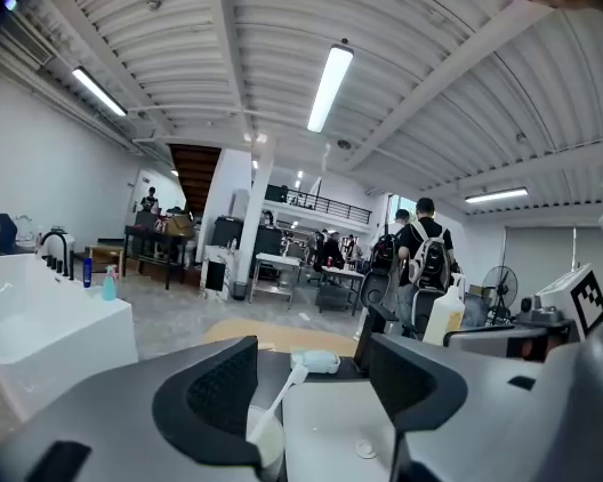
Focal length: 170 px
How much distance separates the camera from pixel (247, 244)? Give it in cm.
291.2 cm

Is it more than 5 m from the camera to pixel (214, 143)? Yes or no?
no

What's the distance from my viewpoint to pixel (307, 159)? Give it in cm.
306.6 cm

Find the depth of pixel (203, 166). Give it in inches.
139.5 in

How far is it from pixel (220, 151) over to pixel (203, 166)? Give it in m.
0.607 m

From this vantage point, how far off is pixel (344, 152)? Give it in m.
2.981 m

